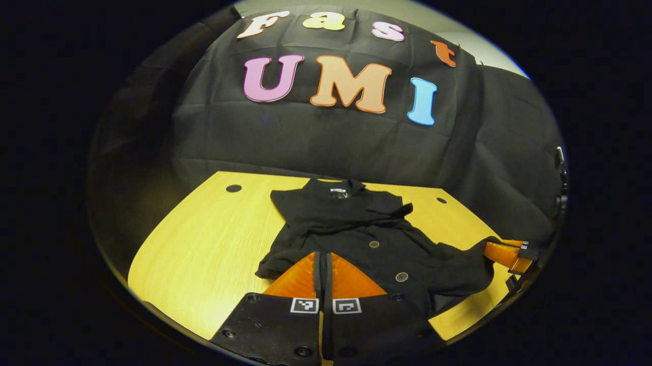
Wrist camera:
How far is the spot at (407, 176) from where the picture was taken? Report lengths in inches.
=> It's 27.7 in away.
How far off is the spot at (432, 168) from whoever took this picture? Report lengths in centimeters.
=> Maybe 65.4 cm.
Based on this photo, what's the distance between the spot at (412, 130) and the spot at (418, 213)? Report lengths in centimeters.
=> About 43.7 cm, straight-line.
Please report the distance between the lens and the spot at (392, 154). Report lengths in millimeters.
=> Depth: 683 mm.
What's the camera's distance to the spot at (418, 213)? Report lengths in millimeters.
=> Roughly 434 mm.
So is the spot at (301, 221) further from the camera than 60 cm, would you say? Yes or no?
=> no
